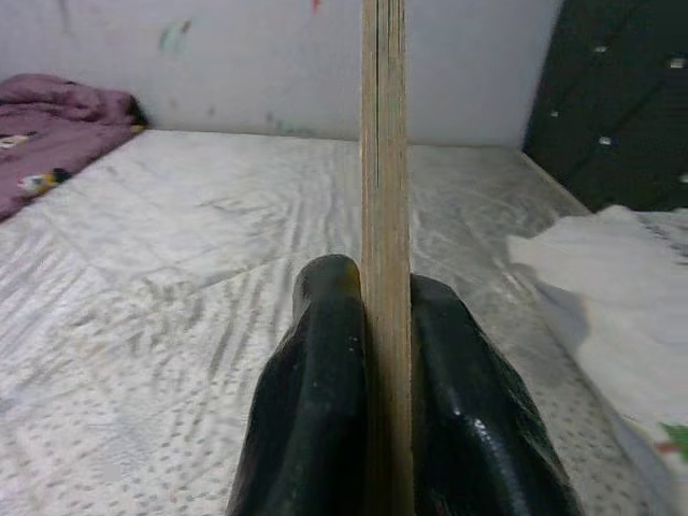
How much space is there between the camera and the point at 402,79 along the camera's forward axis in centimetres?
9.4

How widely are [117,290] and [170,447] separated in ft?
1.089

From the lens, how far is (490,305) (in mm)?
744

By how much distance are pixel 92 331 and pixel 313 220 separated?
0.474m

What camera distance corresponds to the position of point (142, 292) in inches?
28.09

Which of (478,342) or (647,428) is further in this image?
(647,428)

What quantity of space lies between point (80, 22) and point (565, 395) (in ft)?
5.215

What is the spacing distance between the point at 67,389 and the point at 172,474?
0.197m

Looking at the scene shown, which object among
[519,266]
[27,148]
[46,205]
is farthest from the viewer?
[27,148]

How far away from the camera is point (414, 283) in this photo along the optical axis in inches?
3.39

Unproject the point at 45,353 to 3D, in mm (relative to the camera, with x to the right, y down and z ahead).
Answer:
(-411, 132, 595)

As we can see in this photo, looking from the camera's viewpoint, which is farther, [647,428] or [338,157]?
[338,157]

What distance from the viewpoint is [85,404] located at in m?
0.528

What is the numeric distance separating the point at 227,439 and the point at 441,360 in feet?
1.636

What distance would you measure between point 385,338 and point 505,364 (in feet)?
0.064

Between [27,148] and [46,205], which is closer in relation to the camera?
[46,205]

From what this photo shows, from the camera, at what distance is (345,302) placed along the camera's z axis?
0.253 feet

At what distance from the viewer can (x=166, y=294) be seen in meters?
0.714

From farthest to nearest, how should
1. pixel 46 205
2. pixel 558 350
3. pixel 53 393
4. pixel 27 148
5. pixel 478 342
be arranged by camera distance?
1. pixel 27 148
2. pixel 46 205
3. pixel 558 350
4. pixel 53 393
5. pixel 478 342

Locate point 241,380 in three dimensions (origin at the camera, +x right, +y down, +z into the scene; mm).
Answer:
(-138, 161, 571)

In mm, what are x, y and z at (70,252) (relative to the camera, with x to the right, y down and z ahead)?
(-511, -8, 807)

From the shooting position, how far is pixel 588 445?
0.526 meters

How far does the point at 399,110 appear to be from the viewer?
0.092 m
